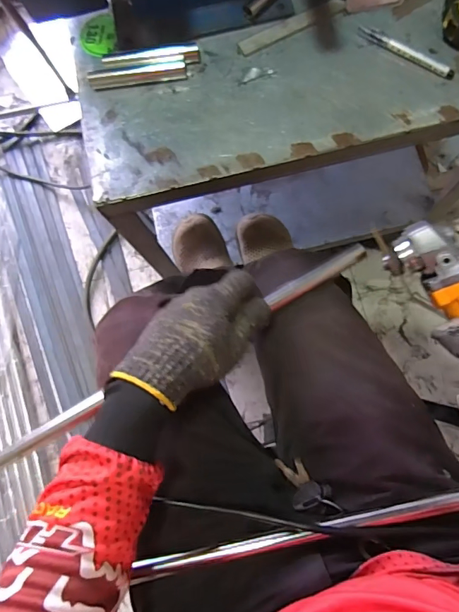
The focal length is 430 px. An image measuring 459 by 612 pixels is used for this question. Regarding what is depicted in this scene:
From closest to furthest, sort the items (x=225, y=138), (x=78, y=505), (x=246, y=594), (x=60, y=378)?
(x=78, y=505) → (x=246, y=594) → (x=225, y=138) → (x=60, y=378)

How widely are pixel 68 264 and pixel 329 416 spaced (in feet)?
2.856

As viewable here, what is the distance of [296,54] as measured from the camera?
0.548m

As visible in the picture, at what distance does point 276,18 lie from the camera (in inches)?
21.88

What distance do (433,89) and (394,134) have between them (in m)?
0.082

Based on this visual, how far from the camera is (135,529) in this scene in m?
0.337

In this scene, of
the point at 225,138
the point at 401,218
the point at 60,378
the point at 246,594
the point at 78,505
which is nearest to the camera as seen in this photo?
the point at 78,505

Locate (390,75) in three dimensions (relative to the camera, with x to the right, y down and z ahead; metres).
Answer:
(0.206, -0.295, 0.524)

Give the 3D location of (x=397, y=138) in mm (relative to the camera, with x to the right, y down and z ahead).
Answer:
(214, -213, 524)

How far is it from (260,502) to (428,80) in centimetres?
53.9

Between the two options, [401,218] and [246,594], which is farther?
[401,218]

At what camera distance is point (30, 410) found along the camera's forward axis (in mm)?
1037

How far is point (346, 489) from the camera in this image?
0.413 m

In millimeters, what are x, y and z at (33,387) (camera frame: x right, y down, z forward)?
(-463, 192, 1045)

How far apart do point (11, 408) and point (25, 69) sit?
3.120ft

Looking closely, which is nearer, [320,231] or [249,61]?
[249,61]

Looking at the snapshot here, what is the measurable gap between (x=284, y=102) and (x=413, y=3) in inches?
9.00

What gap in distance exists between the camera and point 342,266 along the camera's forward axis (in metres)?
0.438

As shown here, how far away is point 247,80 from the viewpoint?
0.547m

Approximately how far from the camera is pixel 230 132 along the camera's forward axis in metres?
0.540

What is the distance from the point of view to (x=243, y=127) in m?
0.539

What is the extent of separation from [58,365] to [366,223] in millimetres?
792

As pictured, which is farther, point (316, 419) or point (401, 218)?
point (401, 218)
